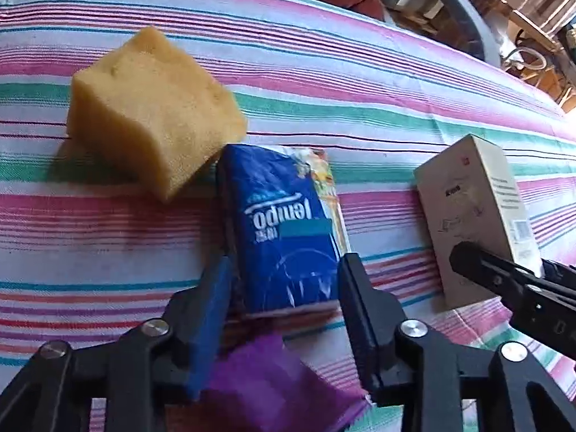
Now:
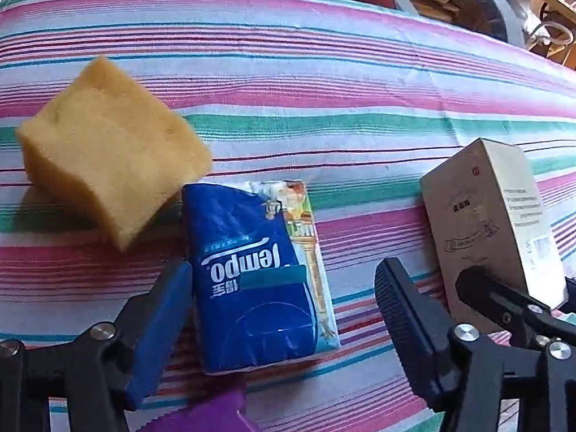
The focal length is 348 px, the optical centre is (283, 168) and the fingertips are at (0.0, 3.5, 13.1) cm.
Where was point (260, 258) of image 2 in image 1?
[295, 210]
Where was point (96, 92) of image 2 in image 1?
[147, 55]
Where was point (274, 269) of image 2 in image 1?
[307, 220]
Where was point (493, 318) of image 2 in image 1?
[484, 283]
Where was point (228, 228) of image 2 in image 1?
[267, 182]
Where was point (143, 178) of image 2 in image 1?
[194, 133]
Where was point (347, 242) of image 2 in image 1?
[355, 213]
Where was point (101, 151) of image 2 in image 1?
[157, 105]
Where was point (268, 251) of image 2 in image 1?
[301, 204]
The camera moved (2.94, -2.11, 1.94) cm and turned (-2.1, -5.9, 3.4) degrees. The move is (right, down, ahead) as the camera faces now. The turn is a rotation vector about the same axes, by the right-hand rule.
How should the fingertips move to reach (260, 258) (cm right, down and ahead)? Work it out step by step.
In image 1: (295, 210)
Lens distortion: small
With the camera's turn undone = (295, 210) rotated by (2.1, 5.9, -3.4) degrees = (333, 196)
Parallax in x = 333 − 260 = 73 px
Pixels from centre = 333 − 283 = 50 px
Depth = (focal length × move right − pixels from centre × move ahead) / parallax = (348 × 2.94 − 50 × 1.94) / 73 = (1023.12 − 97) / 73 = 926.12 / 73 = 12.7 cm
Right of the camera ≈ -0.9 cm
Down from the camera ≈ 3.4 cm
Offset = (right, down, depth) − fingertips = (-0.9, 3.4, 12.7) − (0.0, 3.5, 13.1) = (-0.9, -0.1, -0.4) cm
If I closed now, would that point be between the fingertips? yes
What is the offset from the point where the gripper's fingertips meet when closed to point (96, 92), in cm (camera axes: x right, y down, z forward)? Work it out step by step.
In image 1: (147, 55)
Lens distortion: too large to triangulate
Estimated depth ≈ 12.7 cm
Right of the camera ≈ -7.8 cm
Down from the camera ≈ -3.1 cm
Offset = (right, down, depth) − fingertips = (-7.8, -3.1, 12.7) − (0.0, 3.5, 13.1) = (-7.8, -6.6, -0.4) cm
If I closed now, would that point be between the fingertips? no
